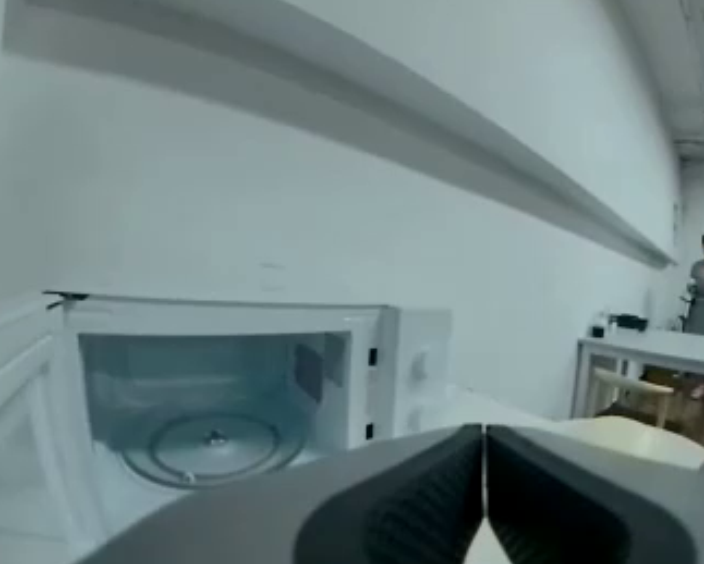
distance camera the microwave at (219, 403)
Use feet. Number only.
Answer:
2
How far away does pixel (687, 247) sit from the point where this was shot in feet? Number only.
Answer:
8
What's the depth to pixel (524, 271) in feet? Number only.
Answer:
4
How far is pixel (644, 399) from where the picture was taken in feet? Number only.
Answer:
6
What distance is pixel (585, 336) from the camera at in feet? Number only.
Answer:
5
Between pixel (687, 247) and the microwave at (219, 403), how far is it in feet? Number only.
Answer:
16
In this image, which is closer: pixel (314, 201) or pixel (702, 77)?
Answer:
pixel (314, 201)
